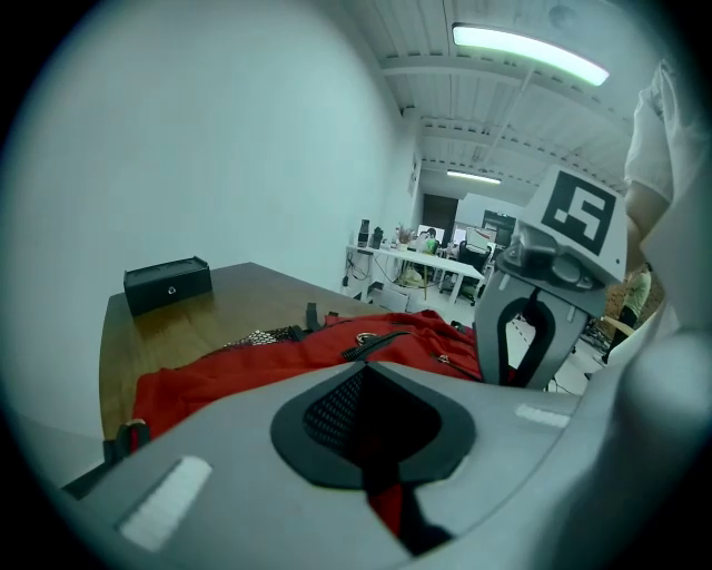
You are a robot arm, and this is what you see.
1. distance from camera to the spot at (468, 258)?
It's about 2411 mm away.
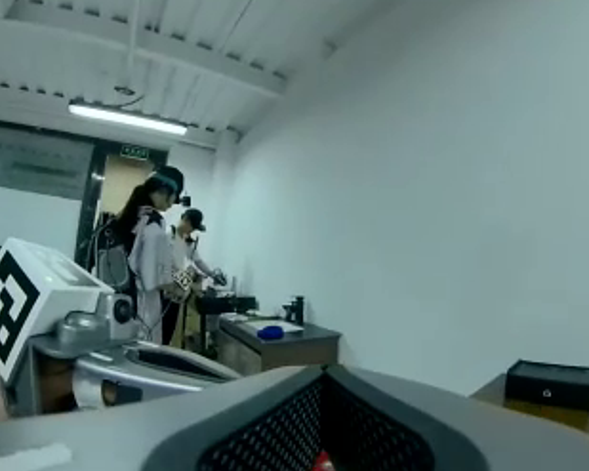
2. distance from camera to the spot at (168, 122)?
It's about 2895 mm away.
